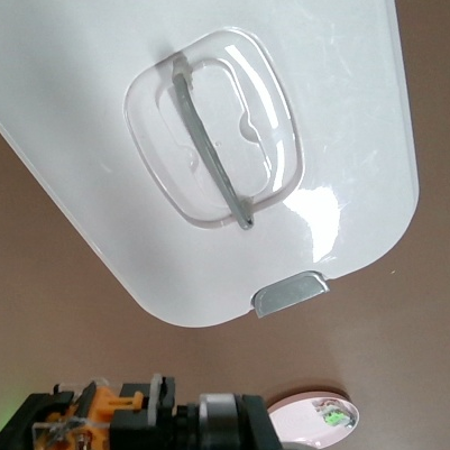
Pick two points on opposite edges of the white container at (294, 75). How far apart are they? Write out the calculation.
Actual size ≈ 26.7 cm
Opposite edges: (20, 157), (414, 157)
Apparent size = 414 - 20 = 394 px
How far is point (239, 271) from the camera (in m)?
0.355
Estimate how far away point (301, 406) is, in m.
0.752
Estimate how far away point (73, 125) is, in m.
0.271
